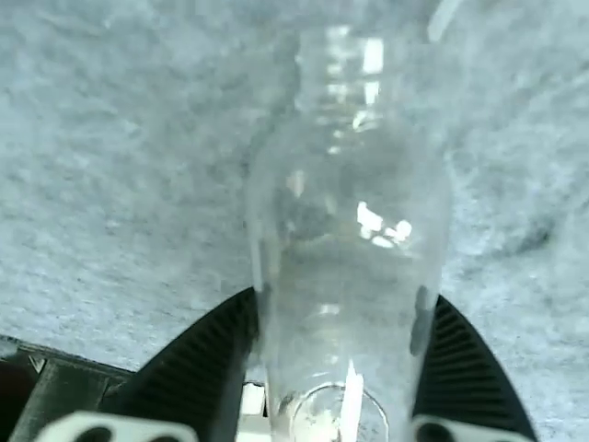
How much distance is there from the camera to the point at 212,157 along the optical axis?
0.349 ft

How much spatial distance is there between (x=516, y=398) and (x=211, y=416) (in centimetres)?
6.1

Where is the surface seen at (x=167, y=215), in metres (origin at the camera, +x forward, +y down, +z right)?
(0.125, -0.002, -0.041)

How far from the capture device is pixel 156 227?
0.430ft

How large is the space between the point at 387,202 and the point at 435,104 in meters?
0.03

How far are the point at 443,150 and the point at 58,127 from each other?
9.4cm

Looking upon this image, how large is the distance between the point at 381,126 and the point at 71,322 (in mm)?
175

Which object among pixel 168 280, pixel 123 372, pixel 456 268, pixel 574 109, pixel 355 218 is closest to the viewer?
pixel 574 109

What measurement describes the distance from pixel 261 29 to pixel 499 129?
5.5 cm

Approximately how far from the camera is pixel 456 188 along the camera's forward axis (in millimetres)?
106

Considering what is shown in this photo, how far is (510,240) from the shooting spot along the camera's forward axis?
121 mm

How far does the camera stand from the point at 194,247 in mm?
137

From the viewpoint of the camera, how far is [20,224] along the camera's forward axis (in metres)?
0.14

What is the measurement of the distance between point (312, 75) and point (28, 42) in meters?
0.06

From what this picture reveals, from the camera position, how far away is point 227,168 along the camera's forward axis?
4.27 inches

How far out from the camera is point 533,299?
14.3 cm

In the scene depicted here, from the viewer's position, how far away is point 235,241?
13.2cm

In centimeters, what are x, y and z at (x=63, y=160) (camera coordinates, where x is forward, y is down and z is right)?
(11.1, -1.6, -6.4)

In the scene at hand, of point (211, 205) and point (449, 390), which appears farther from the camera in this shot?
point (211, 205)

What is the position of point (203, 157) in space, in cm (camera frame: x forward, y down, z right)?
(10.6, -1.7, -2.6)

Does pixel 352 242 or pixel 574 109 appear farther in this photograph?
pixel 352 242

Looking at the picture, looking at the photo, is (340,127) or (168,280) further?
(168,280)

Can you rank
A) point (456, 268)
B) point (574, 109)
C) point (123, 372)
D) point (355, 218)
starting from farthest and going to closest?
1. point (123, 372)
2. point (456, 268)
3. point (355, 218)
4. point (574, 109)
